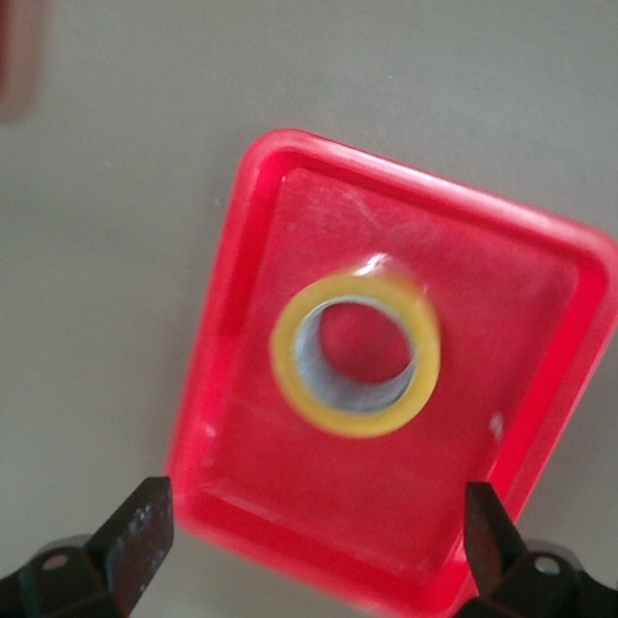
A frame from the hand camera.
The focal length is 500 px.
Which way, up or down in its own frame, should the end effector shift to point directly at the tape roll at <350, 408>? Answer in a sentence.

It's down in the gripper's frame.

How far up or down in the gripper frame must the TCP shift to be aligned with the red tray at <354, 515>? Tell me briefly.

Around 0.139 m down, I think.

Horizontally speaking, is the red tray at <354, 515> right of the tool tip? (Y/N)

Y

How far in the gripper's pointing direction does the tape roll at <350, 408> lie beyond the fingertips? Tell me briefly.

Around 0.180 m to go.

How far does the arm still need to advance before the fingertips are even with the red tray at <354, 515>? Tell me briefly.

About 0.235 m.

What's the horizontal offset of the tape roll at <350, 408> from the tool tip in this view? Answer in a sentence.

My estimate is 0.009 m to the right.

